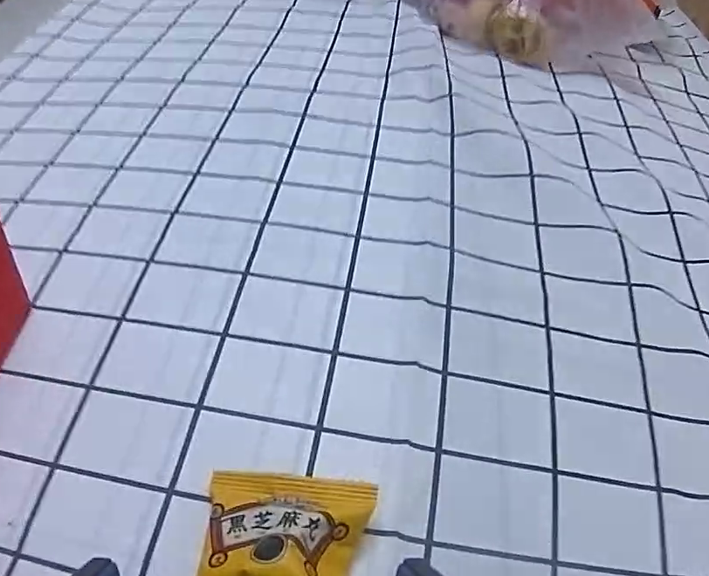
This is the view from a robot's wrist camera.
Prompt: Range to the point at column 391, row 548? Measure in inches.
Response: 8.2 inches

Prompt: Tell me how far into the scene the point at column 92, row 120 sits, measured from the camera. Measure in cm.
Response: 39.5 centimetres

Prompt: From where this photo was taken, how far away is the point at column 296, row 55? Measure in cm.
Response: 47.6 centimetres

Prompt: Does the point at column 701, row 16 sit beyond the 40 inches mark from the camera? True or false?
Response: False

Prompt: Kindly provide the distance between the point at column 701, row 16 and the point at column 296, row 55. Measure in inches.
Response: 20.1 inches

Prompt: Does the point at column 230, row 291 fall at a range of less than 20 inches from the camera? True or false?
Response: True

